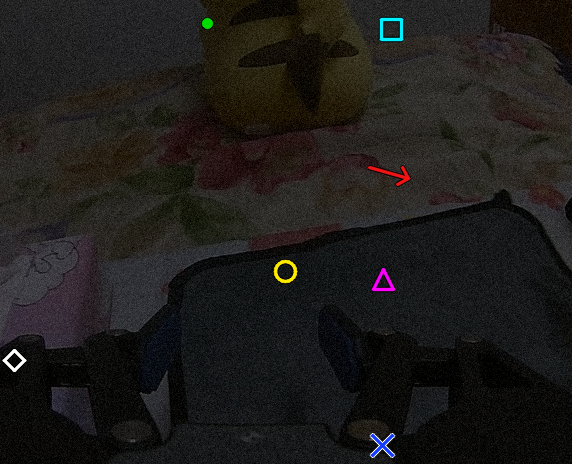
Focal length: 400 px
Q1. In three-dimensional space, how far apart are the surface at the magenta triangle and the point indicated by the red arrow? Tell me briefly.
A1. About 185 mm, straight-line.

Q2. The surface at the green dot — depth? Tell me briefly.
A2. Close to 485 mm.

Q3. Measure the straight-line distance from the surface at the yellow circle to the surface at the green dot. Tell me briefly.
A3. Roughly 389 mm in a straight line.

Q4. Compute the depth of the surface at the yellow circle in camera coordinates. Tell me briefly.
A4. Somewhere near 277 mm.

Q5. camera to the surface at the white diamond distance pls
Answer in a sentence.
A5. That's 79 mm.

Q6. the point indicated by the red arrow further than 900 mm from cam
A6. no

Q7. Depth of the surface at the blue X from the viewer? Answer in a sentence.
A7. The camera is 58 mm from the surface at the blue X.

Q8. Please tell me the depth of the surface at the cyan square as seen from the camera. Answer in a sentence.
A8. The surface at the cyan square sits about 1472 mm away.

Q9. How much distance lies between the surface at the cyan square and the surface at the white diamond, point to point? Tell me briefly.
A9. Approximately 1721 mm.

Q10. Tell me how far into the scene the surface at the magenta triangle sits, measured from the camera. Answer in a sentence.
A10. That's 267 mm.

